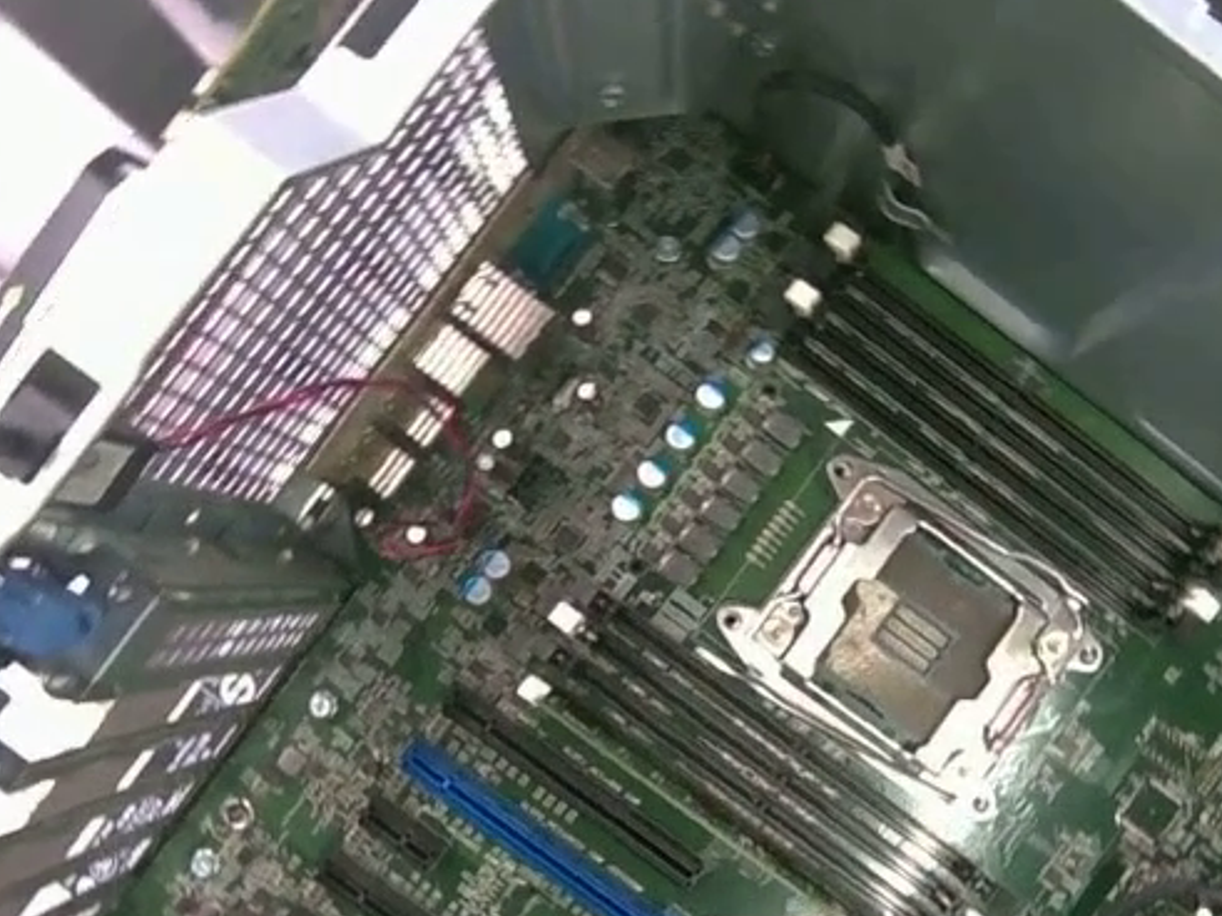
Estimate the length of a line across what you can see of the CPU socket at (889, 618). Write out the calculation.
Actual span ≈ 8.6 cm
Endpoints: (796, 560), (1035, 709)
Span in pixels = √((1035 - 796)² + (709 - 560)²) = 282 px
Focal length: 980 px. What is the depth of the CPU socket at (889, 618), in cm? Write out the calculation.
Depth = focal length · actual span / span in pixels = 980 · 8.6 / 282 = 29.9 cm
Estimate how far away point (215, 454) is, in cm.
21.4
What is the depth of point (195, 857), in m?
0.291
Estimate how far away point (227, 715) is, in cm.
27.0
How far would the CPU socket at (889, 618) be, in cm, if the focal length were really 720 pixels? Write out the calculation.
Depth = focal length · actual span / span in pixels = 720 · 8.6 / 282 = 22.0 cm
